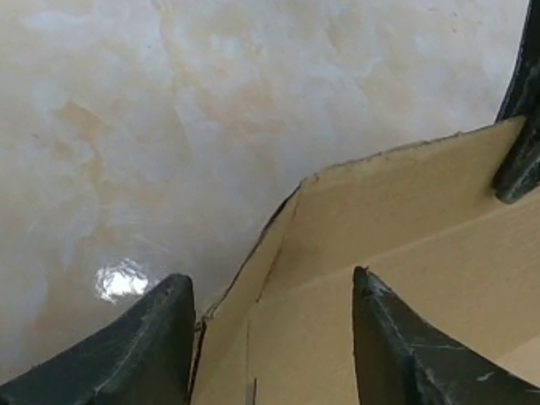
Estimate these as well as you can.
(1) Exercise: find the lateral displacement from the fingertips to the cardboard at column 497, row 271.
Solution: About 8.6 cm to the right, I think.
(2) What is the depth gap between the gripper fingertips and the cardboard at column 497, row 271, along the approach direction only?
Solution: 5.2 cm or so.
